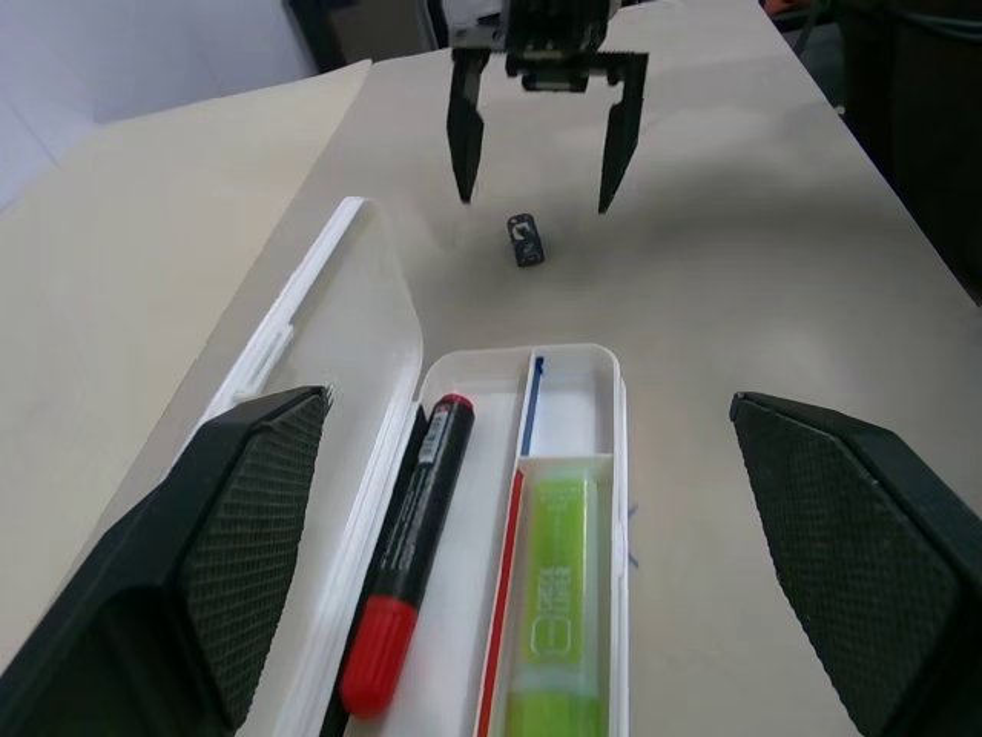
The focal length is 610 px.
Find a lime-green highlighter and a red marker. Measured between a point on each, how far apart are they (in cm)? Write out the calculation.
Lime-green highlighter: pixel (554, 691), depth ≈ 17.7 cm
Red marker: pixel (387, 625), depth ≈ 19.6 cm
Difference in the image plane ≈ 5.4 cm
Depth difference = 19.6 - 17.7 = 1.9 cm
Straight-line distance = sqrt(difference in the image plane^2 + depth difference^2) = sqrt(5.4^2 + 1.9^2) = 5.7 cm
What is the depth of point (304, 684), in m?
0.181
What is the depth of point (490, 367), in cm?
28.3
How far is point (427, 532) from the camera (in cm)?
22.2
